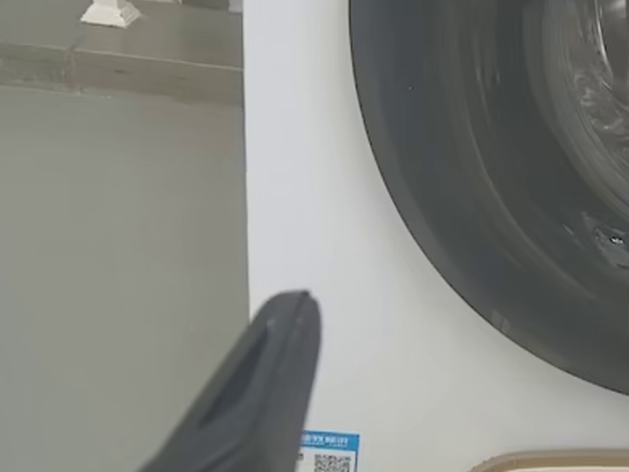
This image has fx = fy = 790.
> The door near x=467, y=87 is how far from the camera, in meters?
0.378 meters
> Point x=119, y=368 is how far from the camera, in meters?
0.759 meters
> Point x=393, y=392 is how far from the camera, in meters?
0.522 meters
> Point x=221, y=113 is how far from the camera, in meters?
1.080 meters
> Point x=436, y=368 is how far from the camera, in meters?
0.508 meters
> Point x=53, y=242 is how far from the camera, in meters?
0.883 meters
